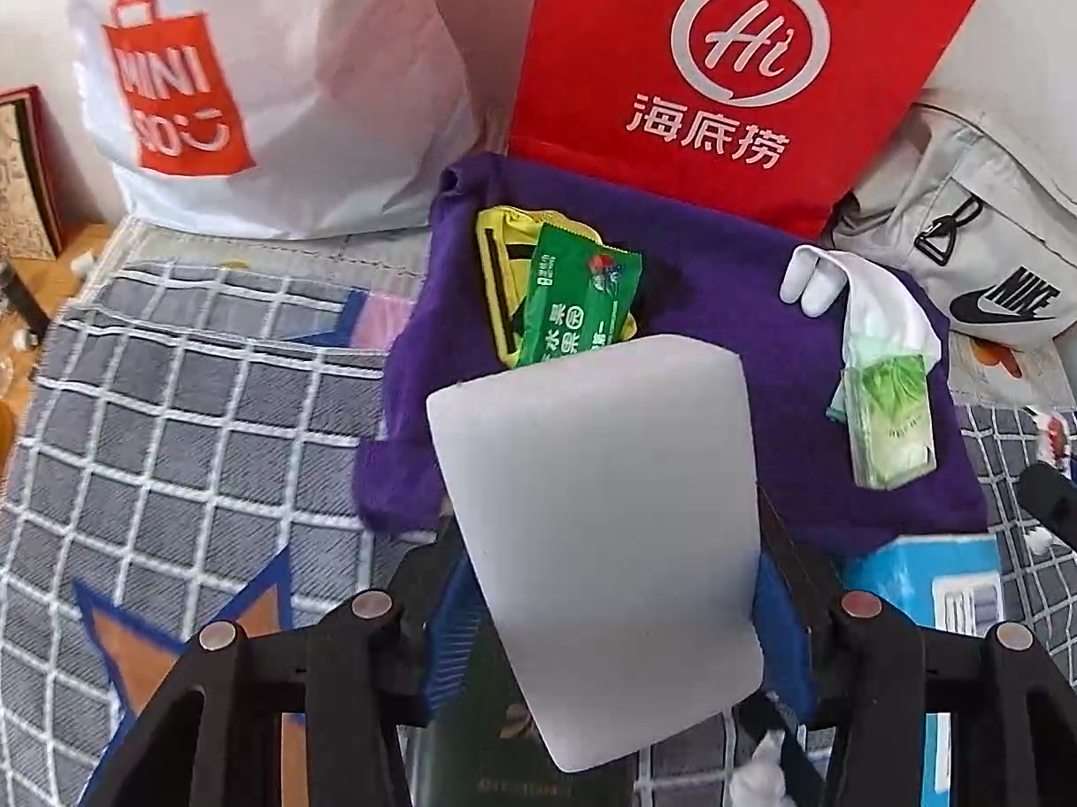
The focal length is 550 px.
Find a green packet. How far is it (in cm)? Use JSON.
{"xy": [584, 301], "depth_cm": 26.0}
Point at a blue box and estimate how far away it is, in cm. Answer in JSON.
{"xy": [942, 588], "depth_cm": 22.1}
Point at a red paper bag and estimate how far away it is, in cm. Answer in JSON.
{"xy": [739, 4], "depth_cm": 22.7}
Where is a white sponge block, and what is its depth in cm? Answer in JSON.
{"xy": [602, 526], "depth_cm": 7.9}
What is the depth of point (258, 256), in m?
0.27
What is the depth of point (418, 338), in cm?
23.9
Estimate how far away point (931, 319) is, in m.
0.35
